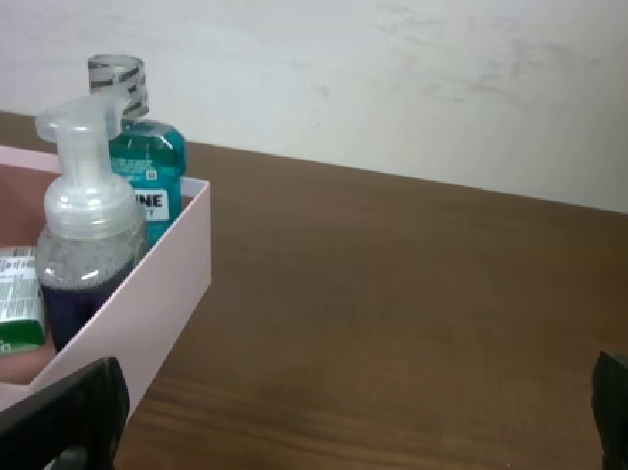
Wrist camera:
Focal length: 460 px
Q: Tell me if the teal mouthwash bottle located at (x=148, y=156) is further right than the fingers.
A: No
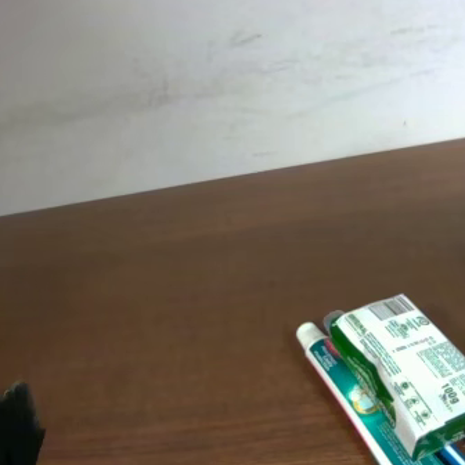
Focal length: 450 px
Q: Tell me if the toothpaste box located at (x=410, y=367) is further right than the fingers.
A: Yes
